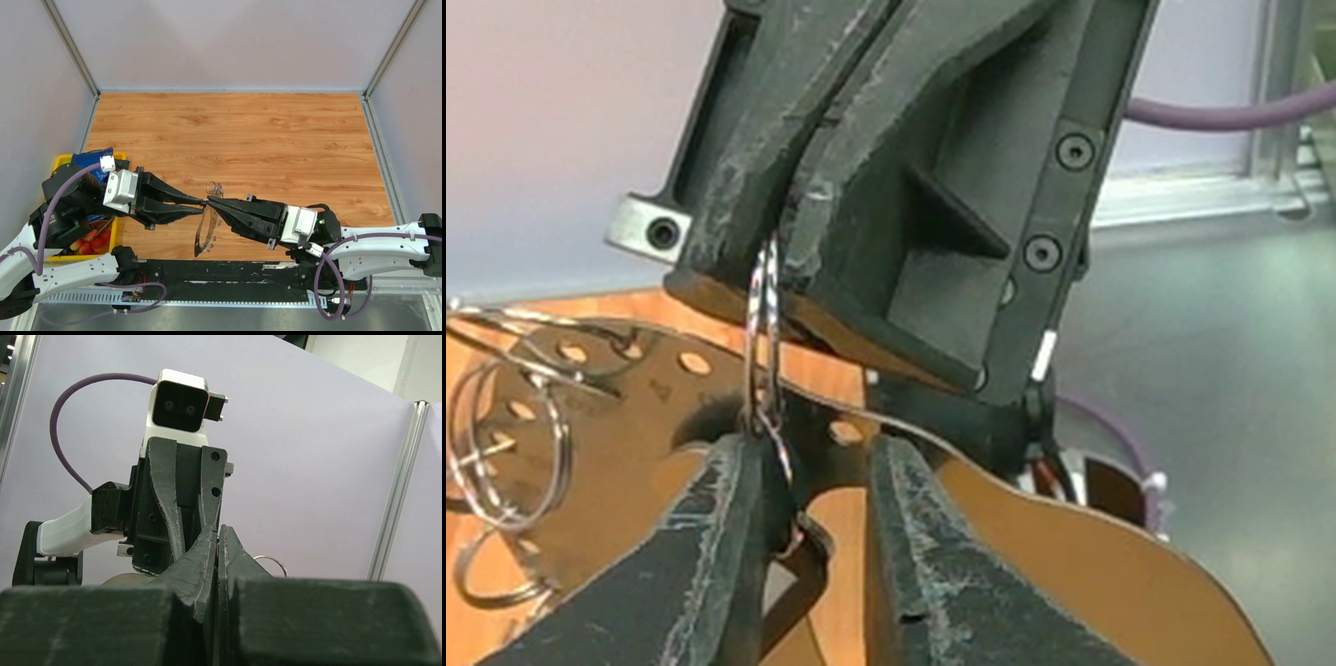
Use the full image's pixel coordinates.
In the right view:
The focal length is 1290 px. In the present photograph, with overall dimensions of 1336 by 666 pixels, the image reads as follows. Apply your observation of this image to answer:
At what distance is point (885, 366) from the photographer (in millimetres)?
182

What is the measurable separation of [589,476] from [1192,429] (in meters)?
0.629

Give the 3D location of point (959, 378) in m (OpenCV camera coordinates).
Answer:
(0.010, 0.007, 0.200)

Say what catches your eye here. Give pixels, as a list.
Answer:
- keyring (763, 346)

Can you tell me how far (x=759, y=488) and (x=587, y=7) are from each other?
74.7cm

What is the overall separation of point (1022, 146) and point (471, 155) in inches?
29.71

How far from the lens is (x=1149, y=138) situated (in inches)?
35.89

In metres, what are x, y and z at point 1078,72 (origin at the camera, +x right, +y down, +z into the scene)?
(0.031, -0.044, 0.219)

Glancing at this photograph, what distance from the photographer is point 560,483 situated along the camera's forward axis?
16.4cm

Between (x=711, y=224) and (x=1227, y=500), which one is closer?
(x=711, y=224)

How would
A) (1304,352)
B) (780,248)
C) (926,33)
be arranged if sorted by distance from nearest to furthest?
(780,248) < (926,33) < (1304,352)

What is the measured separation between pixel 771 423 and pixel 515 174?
805 millimetres

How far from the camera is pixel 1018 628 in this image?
0.094 m

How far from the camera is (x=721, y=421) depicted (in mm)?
158

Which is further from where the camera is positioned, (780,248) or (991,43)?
(991,43)

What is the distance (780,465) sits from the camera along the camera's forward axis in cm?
14.1

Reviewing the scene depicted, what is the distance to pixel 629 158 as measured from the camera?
0.895 meters

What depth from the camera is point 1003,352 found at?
0.209 meters
